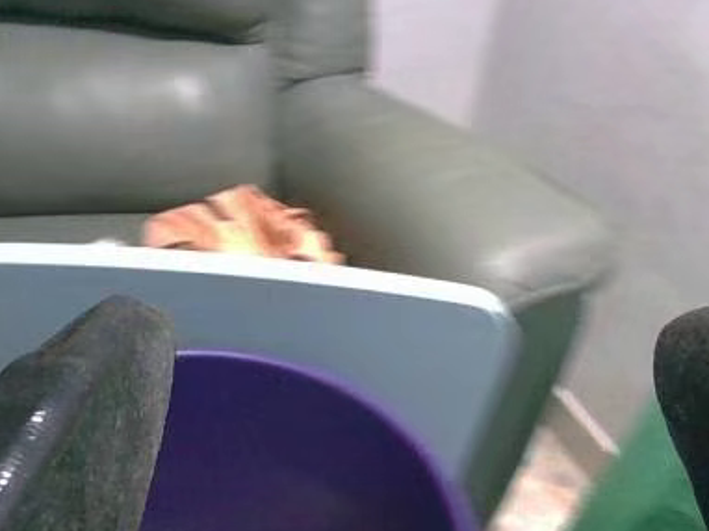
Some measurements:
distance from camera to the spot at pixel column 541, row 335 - 0.814 metres
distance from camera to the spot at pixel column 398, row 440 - 0.458 metres
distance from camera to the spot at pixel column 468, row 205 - 0.849 metres
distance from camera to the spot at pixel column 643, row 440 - 0.702 metres
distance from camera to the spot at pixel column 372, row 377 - 0.521 metres
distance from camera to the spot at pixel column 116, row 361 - 0.077 metres
